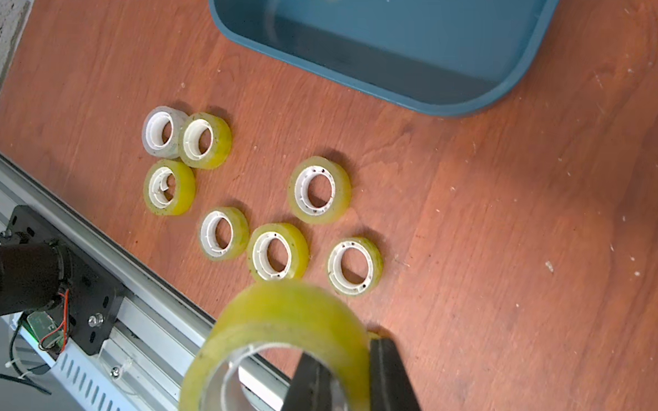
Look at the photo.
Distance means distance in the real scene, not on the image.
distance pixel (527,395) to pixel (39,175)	21.3 inches.
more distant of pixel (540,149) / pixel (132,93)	Pixel (132,93).
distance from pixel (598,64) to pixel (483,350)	7.5 inches.
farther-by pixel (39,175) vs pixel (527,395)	8.9 inches.
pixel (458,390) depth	10.3 inches.
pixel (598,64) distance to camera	8.8 inches.
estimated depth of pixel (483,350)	10.0 inches.
